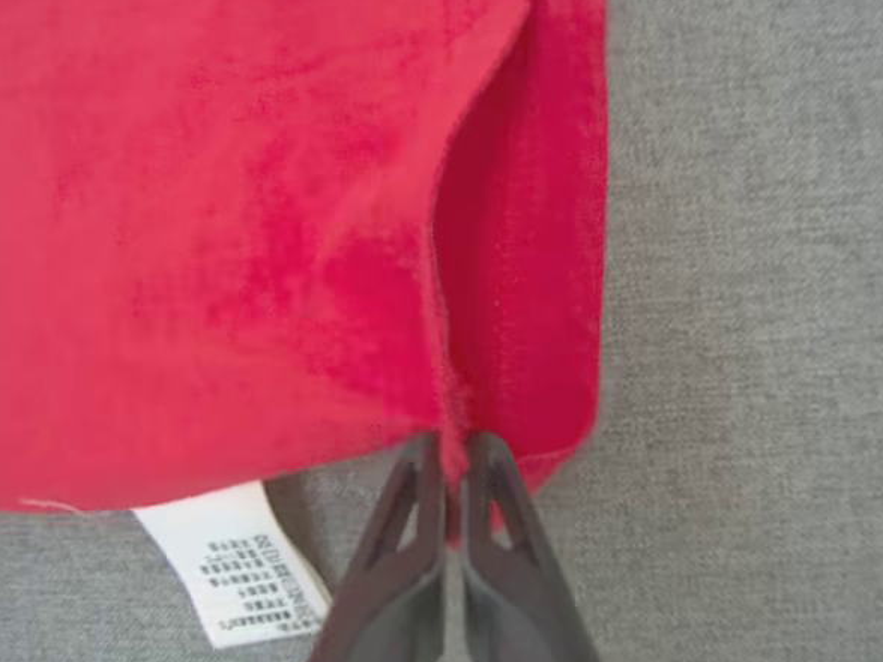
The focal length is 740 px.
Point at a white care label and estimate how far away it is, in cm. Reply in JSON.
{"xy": [256, 590], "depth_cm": 12.5}
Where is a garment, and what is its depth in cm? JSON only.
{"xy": [62, 150], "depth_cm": 13.6}
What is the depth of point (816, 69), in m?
0.116
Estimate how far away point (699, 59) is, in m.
0.118
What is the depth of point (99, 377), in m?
0.134
